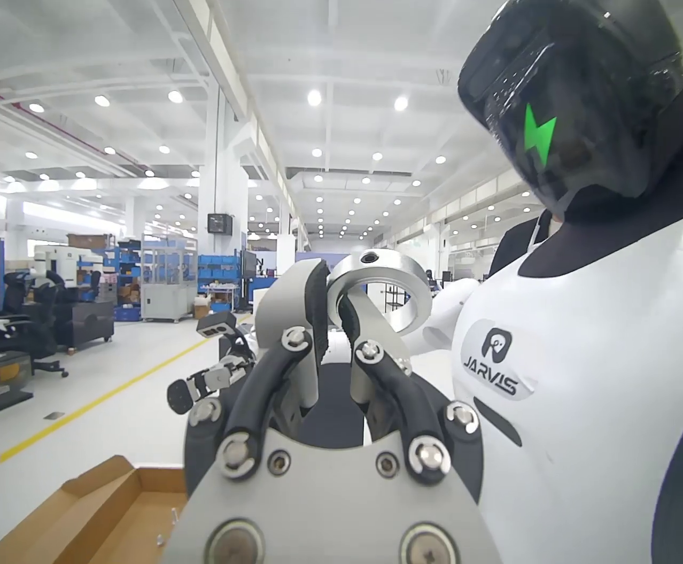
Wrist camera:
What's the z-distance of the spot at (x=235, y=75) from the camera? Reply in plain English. The spot at (x=235, y=75) appears at a camera distance of 4642 millimetres.
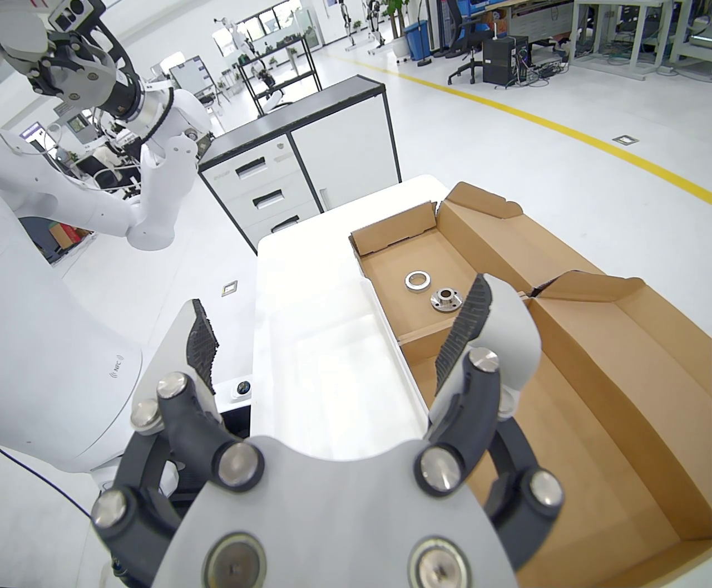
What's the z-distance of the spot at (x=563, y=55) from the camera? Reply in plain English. The spot at (x=563, y=55) appears at a camera distance of 2843 millimetres.
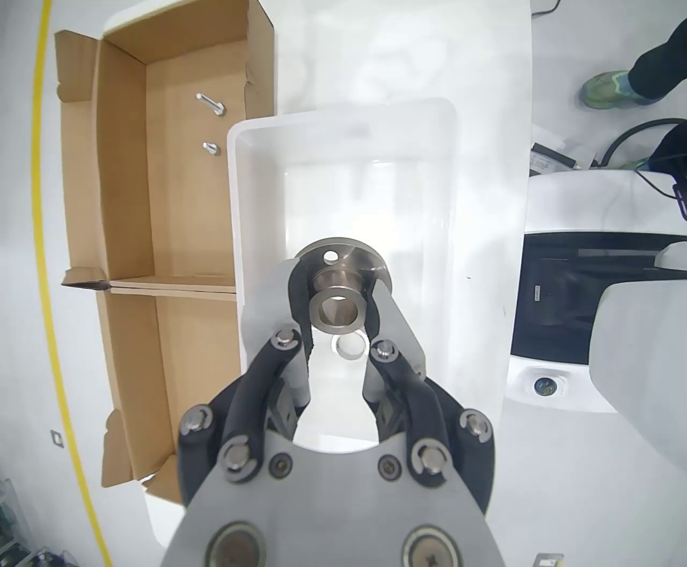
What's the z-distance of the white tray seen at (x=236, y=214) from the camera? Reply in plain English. The white tray seen at (x=236, y=214) appears at a camera distance of 239 millimetres.
